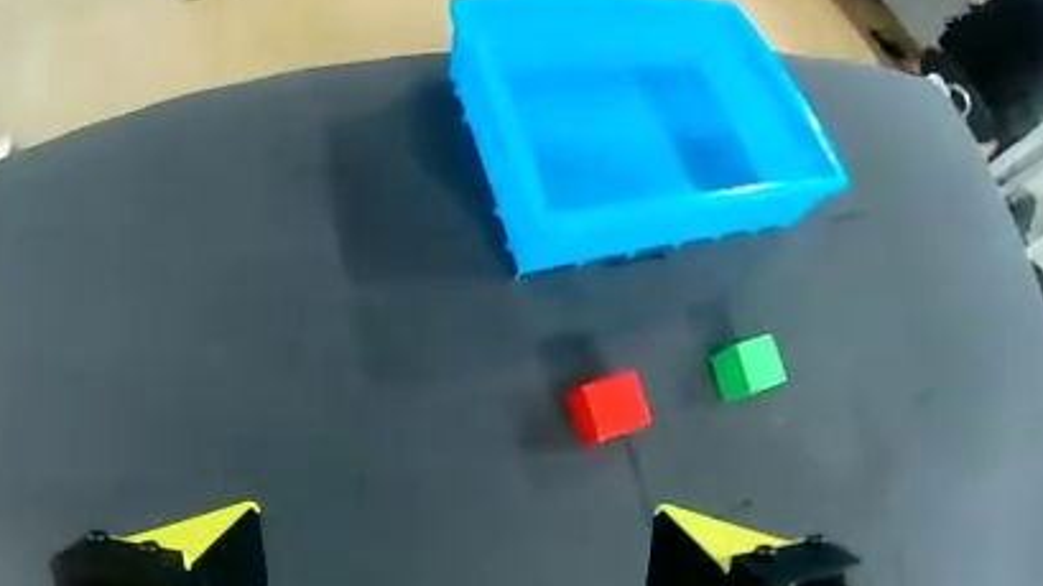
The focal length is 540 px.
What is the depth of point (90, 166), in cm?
29.8
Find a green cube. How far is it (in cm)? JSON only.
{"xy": [751, 363], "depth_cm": 26.5}
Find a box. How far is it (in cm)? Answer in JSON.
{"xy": [661, 228], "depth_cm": 27.4}
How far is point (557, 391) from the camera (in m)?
0.280
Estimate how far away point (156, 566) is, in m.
0.071
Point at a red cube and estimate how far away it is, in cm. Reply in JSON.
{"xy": [608, 406], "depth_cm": 25.2}
